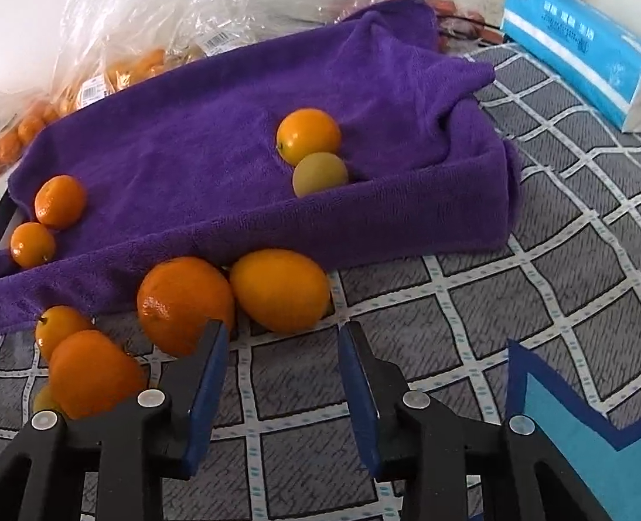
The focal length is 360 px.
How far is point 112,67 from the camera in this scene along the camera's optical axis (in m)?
0.29

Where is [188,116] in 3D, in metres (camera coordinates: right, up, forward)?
(-0.105, 0.117, 0.262)

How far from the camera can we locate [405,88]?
21.4 centimetres

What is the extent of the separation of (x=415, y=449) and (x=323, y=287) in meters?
0.08

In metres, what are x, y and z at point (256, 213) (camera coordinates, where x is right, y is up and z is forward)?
(-0.024, 0.018, 0.137)

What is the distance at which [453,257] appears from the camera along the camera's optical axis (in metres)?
0.15

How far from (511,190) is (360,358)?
115 millimetres

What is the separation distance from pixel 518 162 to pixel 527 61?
0.450 feet

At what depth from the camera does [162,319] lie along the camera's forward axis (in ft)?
0.41

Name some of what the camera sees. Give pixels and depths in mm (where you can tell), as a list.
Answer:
- purple towel (218, 133): 234 mm
- blue tissue pack (587, 51)
- orange fruit (309, 135): 177 mm
- yellow-orange fruit (280, 290): 129 mm
- checked cloth (570, 309): 121 mm

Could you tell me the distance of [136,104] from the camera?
264mm

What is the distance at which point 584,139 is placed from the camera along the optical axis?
16.6 cm

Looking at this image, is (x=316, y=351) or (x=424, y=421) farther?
(x=316, y=351)

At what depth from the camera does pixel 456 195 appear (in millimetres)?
136

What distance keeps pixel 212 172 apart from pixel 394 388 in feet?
0.57

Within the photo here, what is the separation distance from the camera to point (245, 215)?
0.448 feet

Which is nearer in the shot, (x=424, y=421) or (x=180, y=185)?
(x=424, y=421)

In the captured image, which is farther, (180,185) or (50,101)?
(50,101)
